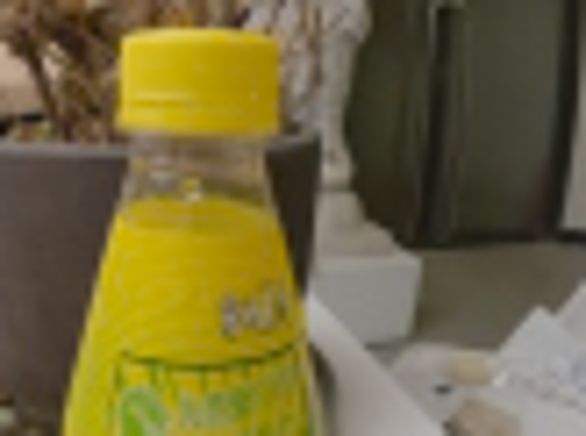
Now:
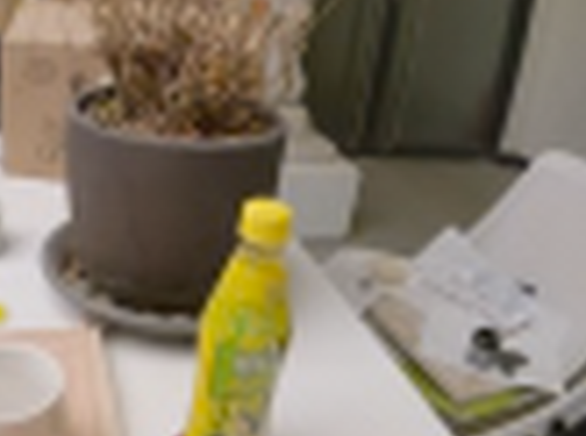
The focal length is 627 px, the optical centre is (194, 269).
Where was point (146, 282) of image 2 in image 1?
hidden
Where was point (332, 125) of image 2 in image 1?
[386, 213]
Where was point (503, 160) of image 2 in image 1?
[567, 238]
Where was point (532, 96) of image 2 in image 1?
out of view
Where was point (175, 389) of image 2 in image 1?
out of view
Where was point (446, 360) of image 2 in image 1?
out of view
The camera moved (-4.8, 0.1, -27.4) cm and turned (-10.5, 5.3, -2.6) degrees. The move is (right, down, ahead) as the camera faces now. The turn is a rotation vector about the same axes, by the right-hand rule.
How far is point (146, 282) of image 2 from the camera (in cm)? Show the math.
Match in image 1: hidden, so can't triangulate
Estimated depth: about 61.7 cm
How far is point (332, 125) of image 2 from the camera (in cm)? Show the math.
Match in image 1: (386, 213)
Lens distortion: too large to triangulate
Estimated depth: about 338.7 cm
